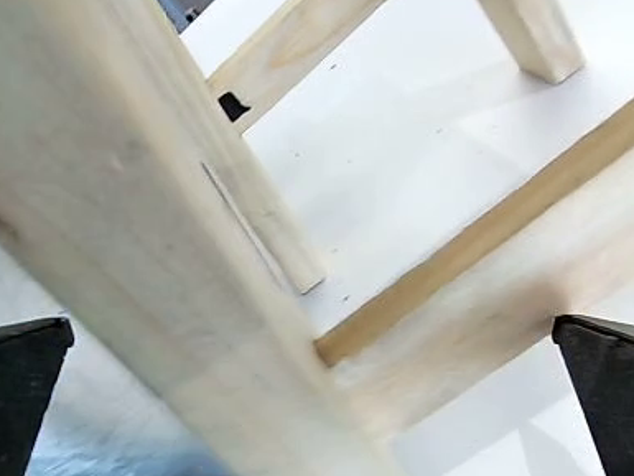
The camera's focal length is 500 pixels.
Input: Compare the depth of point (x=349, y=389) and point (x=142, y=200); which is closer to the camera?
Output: point (x=142, y=200)
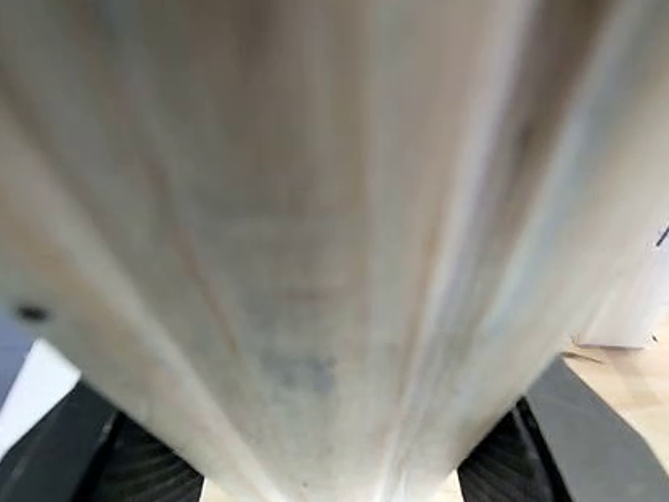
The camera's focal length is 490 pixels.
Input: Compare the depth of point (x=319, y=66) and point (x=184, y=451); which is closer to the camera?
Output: point (x=319, y=66)
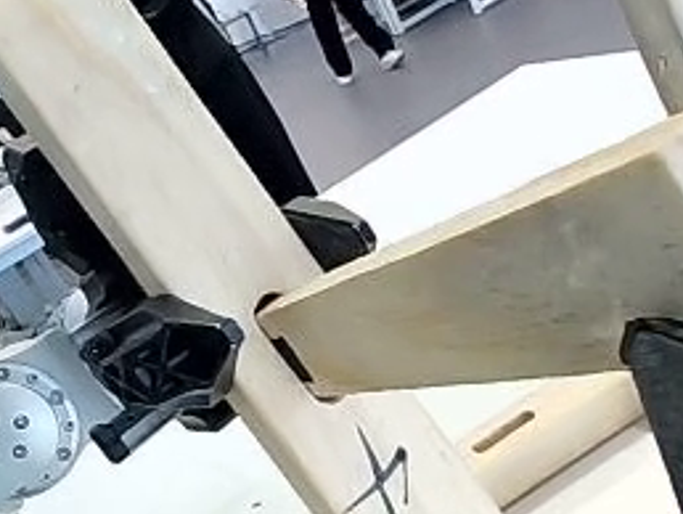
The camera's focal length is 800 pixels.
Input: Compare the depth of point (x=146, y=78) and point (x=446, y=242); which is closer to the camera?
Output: point (x=446, y=242)
